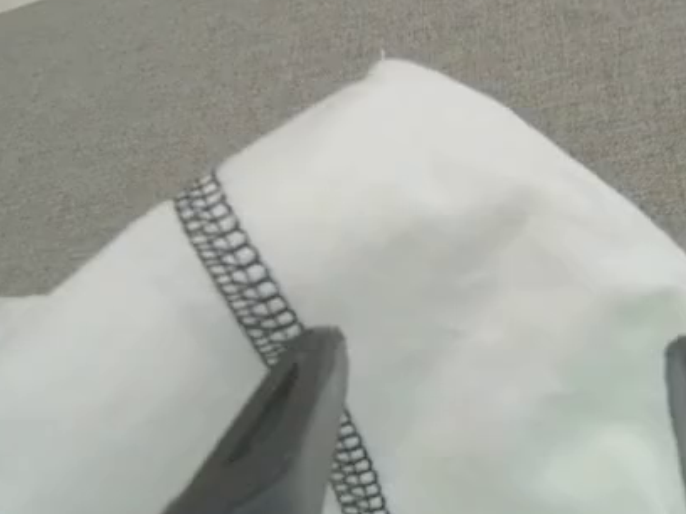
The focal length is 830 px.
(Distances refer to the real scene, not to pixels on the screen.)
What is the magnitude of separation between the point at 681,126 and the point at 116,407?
12.9cm

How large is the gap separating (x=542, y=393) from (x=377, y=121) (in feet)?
0.159

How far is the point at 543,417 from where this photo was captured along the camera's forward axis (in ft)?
0.395

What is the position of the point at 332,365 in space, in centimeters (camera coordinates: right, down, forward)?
(-0.1, 1.3, 9.7)

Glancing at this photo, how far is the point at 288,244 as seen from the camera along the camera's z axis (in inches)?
4.86

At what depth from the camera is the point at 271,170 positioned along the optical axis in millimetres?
128

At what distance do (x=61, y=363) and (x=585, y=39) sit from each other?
0.482ft

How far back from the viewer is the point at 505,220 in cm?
12.2

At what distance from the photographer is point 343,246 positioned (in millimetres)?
123

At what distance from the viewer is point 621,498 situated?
118mm

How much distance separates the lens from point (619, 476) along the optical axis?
0.118 meters

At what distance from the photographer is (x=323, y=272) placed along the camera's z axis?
12.3 centimetres

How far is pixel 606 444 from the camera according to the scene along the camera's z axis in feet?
0.390

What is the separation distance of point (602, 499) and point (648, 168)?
82mm

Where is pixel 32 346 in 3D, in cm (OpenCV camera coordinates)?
(-4.4, 1.3, 12.7)

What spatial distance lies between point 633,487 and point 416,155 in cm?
6.0

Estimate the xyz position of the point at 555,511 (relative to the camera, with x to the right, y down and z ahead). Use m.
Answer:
(0.032, 0.038, 0.120)
